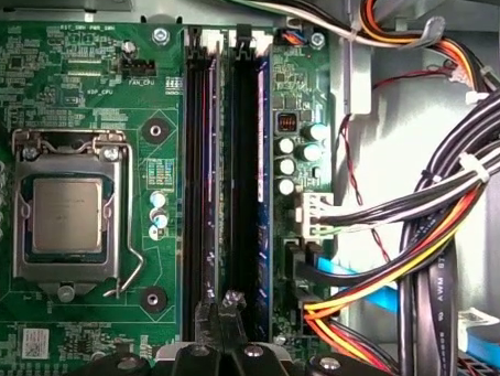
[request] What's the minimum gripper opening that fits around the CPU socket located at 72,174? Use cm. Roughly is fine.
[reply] 5 centimetres
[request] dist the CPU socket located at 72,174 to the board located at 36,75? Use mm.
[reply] 49 millimetres
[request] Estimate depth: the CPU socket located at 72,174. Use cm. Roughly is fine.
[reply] 19 centimetres
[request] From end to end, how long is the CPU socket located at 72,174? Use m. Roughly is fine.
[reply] 0.07 metres
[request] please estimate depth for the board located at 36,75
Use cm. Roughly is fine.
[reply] 20 centimetres
